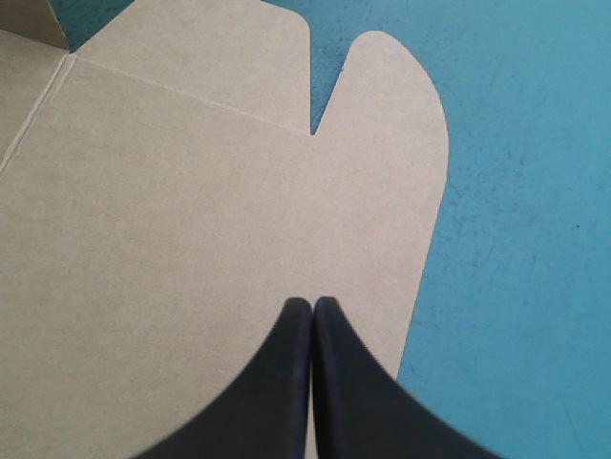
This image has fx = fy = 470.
1. What's the distance to the flat box at (190,209) from the camera position (mm)?
Approximately 315 millimeters.
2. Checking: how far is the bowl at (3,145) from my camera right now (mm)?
Not found.
3. What depth does the camera see pixel (533,198) at (mm)?
Approximately 344 millimeters.
